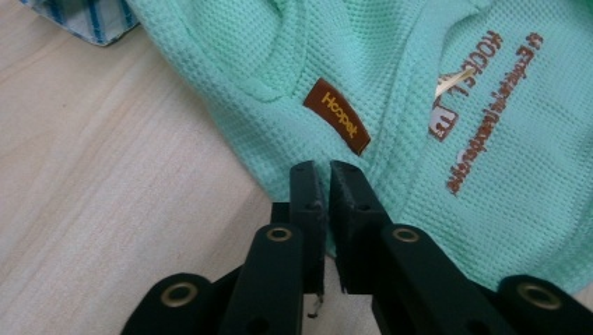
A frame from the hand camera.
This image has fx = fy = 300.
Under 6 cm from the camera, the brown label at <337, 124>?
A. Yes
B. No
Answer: B.
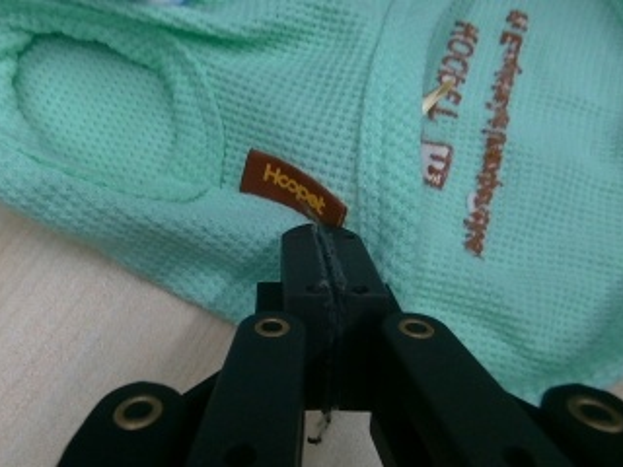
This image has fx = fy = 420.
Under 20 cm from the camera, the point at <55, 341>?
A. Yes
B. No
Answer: A.
